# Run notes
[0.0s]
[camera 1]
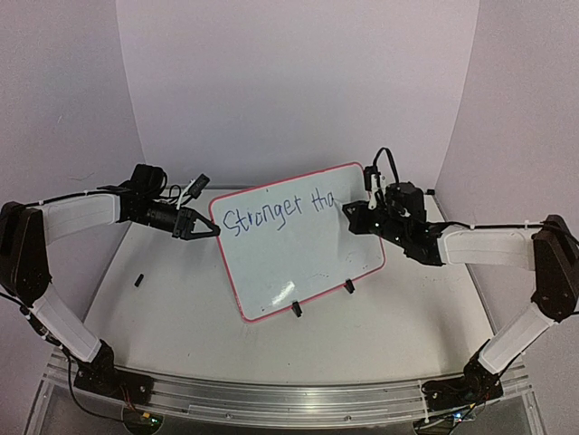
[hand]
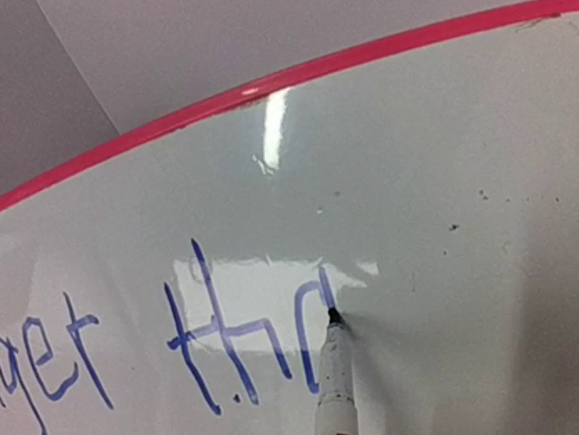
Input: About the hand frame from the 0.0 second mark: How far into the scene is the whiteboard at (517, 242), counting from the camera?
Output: That's 12.1 centimetres.
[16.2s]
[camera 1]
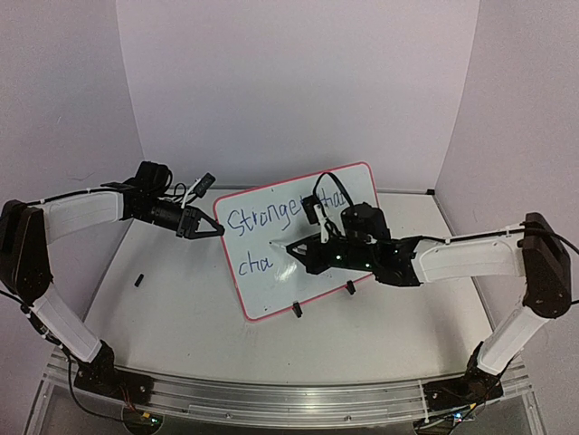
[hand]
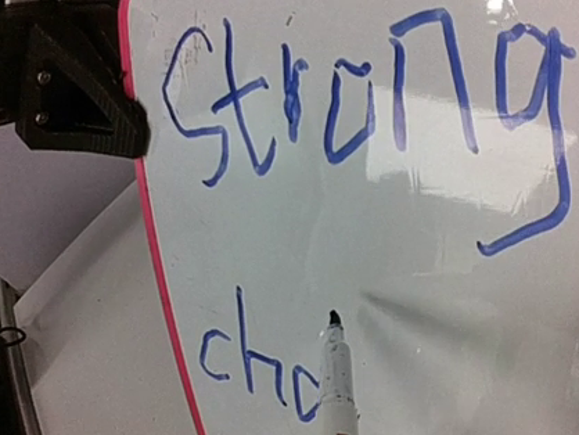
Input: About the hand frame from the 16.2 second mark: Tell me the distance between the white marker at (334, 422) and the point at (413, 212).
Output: I get 6.1 centimetres.
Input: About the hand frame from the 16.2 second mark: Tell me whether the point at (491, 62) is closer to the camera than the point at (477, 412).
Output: yes
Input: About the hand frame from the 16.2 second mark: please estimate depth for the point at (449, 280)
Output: 12.8 centimetres or so.
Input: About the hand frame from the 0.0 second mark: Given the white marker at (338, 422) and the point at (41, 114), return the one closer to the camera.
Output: That would be the white marker at (338, 422).
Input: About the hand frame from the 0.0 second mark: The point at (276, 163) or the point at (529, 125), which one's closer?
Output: Closer: the point at (529, 125)
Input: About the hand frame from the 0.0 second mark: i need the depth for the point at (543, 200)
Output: About 11.8 centimetres from the camera.
